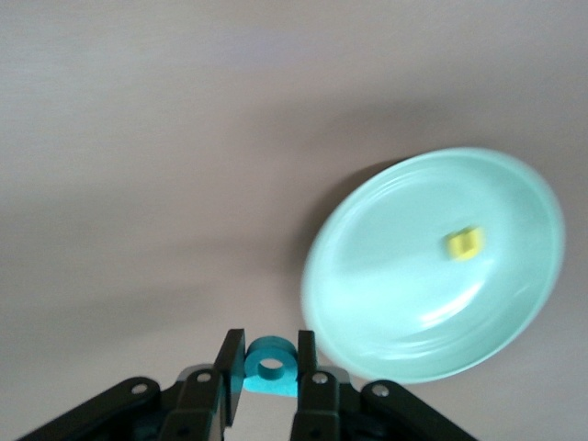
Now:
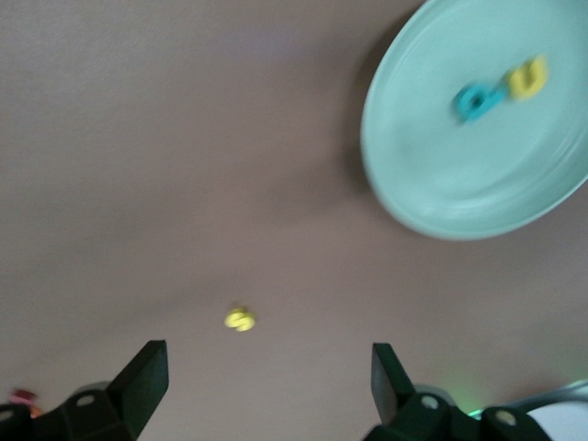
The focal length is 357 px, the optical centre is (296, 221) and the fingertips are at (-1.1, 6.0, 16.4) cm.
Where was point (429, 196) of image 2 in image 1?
[366, 332]
